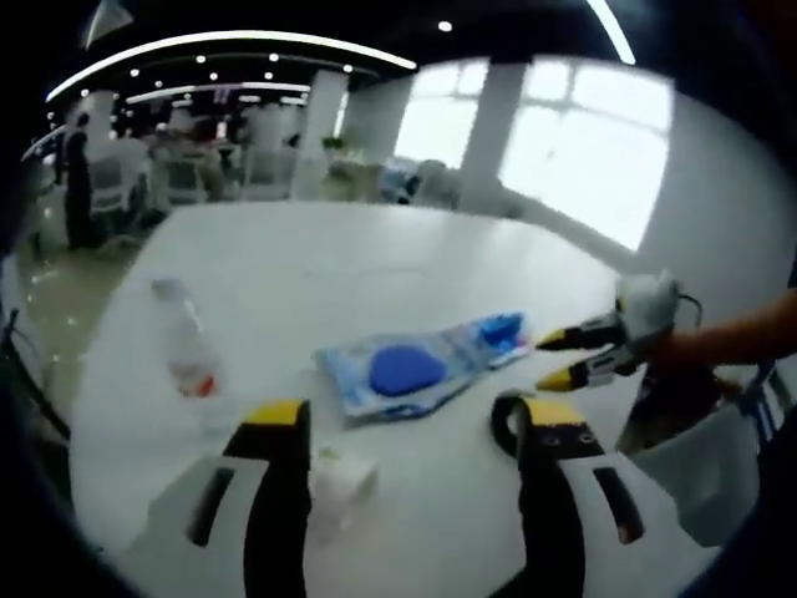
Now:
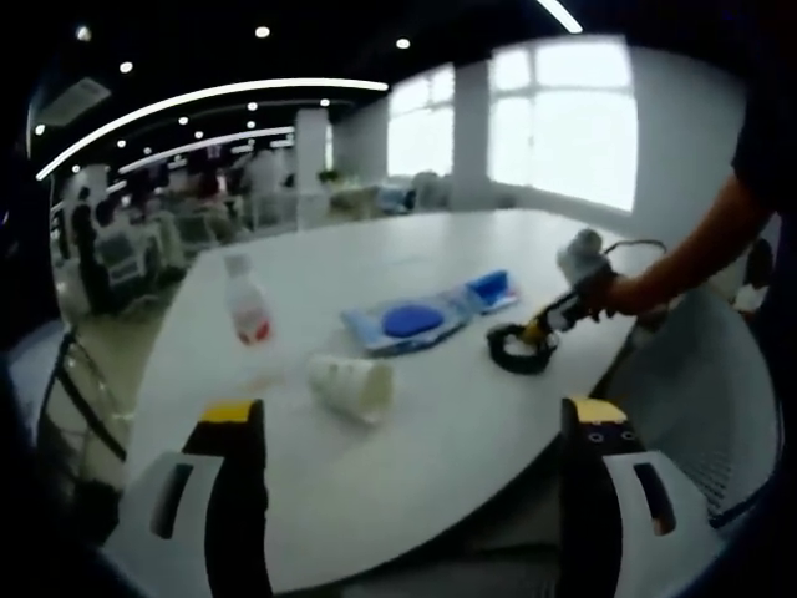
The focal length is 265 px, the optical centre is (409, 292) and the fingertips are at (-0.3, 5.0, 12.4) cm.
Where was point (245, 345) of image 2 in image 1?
[183, 397]
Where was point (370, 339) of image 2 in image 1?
[352, 397]
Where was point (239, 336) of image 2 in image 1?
[176, 387]
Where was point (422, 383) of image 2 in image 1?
[414, 467]
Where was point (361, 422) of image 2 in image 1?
[339, 529]
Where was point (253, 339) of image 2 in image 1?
[193, 393]
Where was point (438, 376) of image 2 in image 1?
[433, 462]
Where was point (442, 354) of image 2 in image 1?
[439, 425]
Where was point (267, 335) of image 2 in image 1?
[211, 390]
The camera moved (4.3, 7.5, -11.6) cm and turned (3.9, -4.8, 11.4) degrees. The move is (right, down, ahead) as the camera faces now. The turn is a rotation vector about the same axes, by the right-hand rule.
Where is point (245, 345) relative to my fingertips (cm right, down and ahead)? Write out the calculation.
In image 1: (183, 397)
Lens distortion: too large to triangulate
Depth ≈ 28.5 cm
Right of the camera ≈ -20.7 cm
Down from the camera ≈ 6.7 cm
From the fingertips = (right, down, depth) − fingertips = (-20.7, 6.7, 28.5) − (-0.3, 5.0, 12.4) = (-20.4, 1.7, 16.1) cm
Is that point where the fingertips would close? no
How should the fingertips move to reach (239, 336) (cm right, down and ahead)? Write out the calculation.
In image 1: (176, 387)
Lens distortion: too large to triangulate
Depth ≈ 27.8 cm
Right of the camera ≈ -21.1 cm
Down from the camera ≈ 5.5 cm
From the fingertips = (right, down, depth) − fingertips = (-21.1, 5.5, 27.8) − (-0.3, 5.0, 12.4) = (-20.8, 0.5, 15.4) cm
Is that point where the fingertips would close? no
